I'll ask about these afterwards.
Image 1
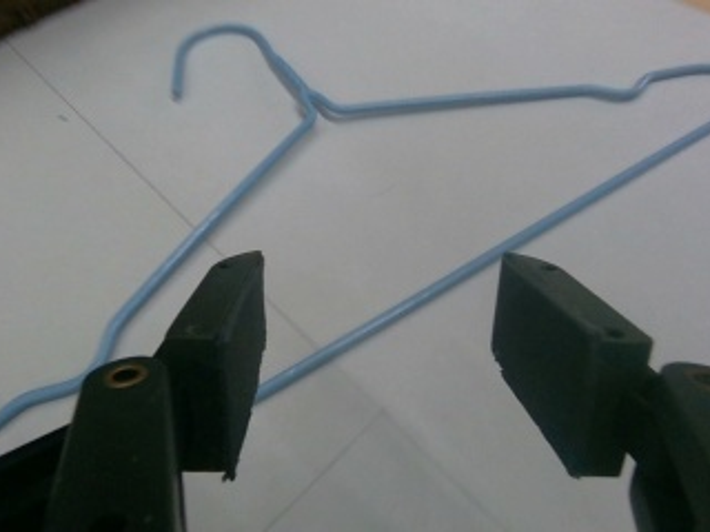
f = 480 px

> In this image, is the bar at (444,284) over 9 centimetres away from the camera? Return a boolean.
True
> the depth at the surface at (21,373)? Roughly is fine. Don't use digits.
Sixteen centimetres.
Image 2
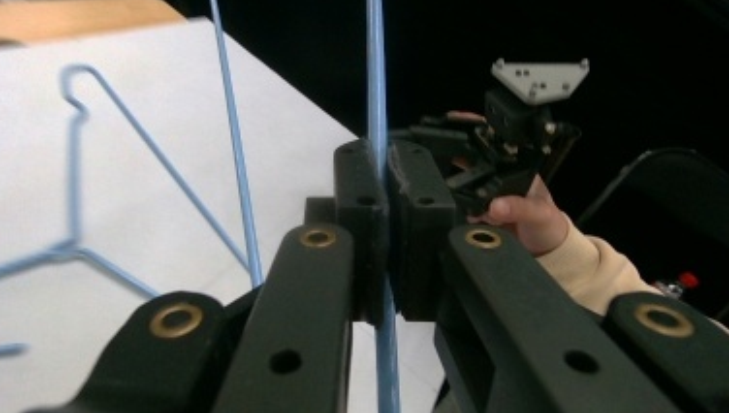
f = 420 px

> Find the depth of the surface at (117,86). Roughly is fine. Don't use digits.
Forty-one centimetres.
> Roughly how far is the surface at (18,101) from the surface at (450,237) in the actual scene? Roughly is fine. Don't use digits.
Forty-two centimetres.
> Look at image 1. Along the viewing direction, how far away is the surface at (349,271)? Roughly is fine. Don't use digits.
Nineteen centimetres.
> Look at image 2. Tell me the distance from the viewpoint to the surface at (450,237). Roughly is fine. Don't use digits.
Eight centimetres.
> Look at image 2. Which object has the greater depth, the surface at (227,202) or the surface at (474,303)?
The surface at (227,202).
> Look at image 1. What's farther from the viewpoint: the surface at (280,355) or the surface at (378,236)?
The surface at (378,236).
